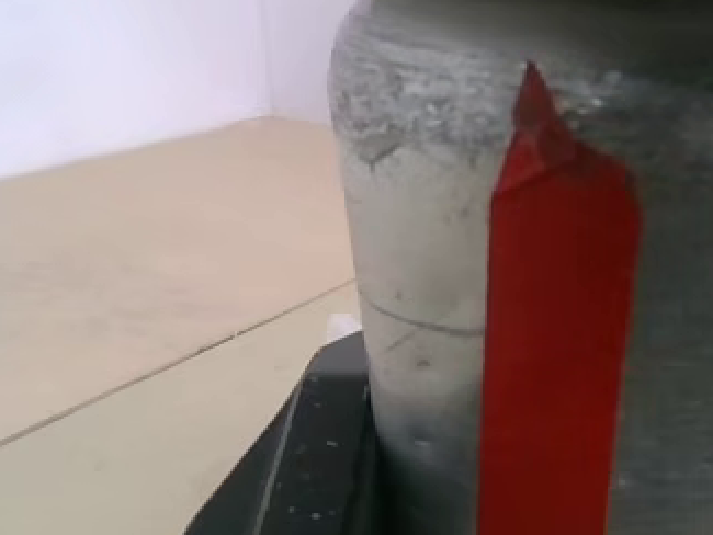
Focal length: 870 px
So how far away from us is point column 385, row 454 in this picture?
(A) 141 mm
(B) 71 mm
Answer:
B
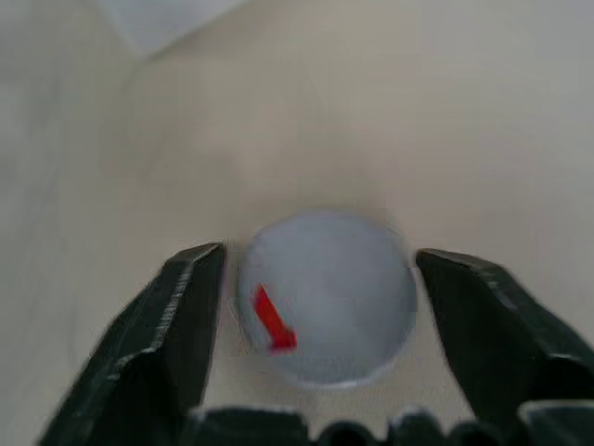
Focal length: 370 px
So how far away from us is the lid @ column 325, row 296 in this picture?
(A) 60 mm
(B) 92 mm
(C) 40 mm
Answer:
B
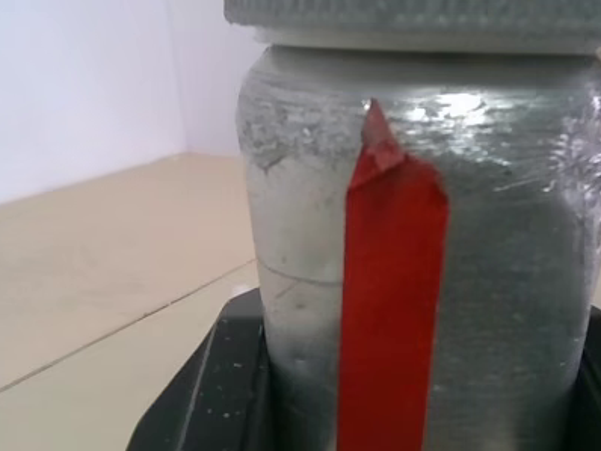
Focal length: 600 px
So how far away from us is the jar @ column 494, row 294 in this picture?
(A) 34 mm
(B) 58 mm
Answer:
B
